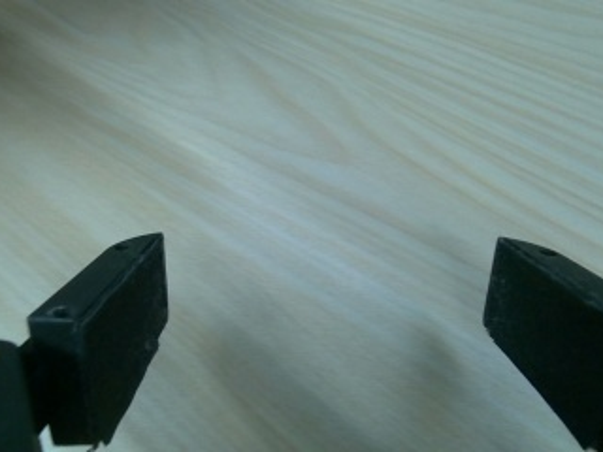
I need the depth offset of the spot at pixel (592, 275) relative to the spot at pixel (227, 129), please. -7.7 centimetres.
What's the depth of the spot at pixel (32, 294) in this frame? 12.2 centimetres.
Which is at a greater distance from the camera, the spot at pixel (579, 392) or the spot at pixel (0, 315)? The spot at pixel (0, 315).
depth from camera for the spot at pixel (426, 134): 15.4 centimetres.
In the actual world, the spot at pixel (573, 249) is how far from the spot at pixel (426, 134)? 6.1 centimetres.
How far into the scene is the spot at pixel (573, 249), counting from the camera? 13.4 centimetres.
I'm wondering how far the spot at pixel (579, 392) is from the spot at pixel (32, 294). 13.9 centimetres.
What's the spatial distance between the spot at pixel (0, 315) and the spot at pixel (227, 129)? 9.5 centimetres.
